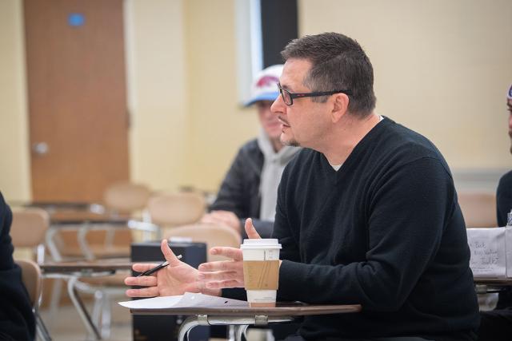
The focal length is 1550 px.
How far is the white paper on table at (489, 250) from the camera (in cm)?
499.2
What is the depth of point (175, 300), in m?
4.059
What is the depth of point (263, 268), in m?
3.826
